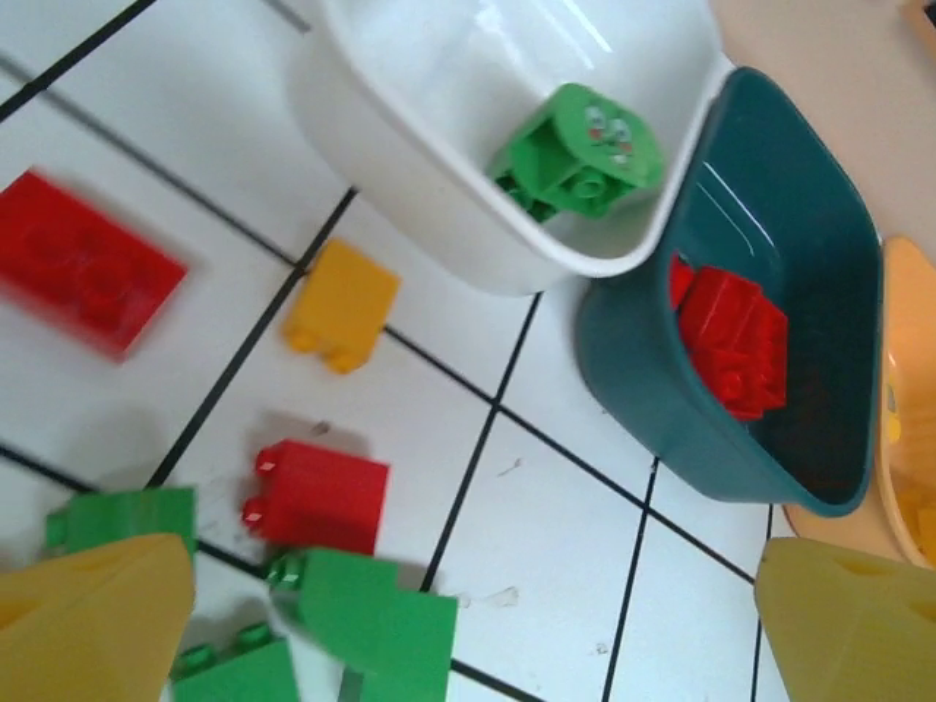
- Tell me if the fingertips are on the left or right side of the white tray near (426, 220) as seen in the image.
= right
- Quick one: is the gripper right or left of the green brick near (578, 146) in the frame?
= left
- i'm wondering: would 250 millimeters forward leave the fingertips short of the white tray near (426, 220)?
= No.
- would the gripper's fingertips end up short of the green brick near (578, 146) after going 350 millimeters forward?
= No.
